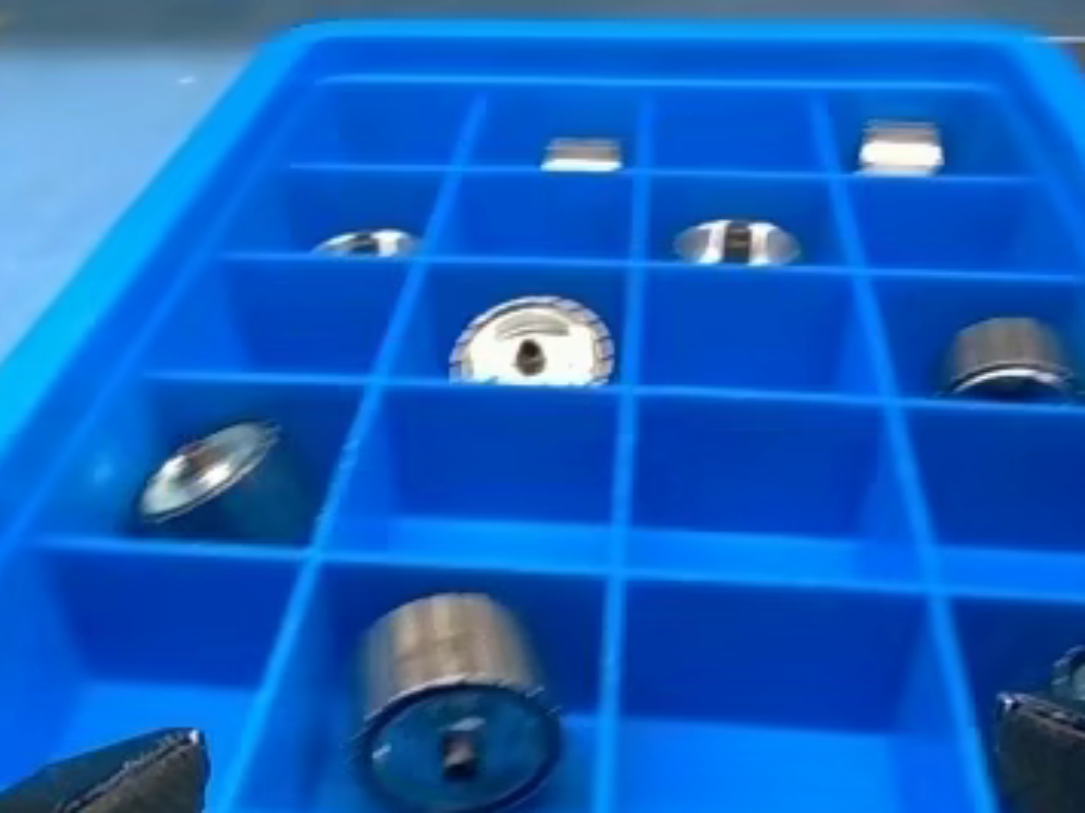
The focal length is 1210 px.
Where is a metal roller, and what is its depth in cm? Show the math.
Location: (463, 725)
Endpoints: (365, 706), (551, 706)
Span in pixels = 551 - 365 = 186 px
True span ~ 3.1 cm
Distance = focal length * true span / span in pixels = 1210 * 3.1 / 186 = 20.2 cm
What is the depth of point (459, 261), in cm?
29.9
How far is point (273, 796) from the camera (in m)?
0.194
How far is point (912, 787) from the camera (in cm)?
20.6
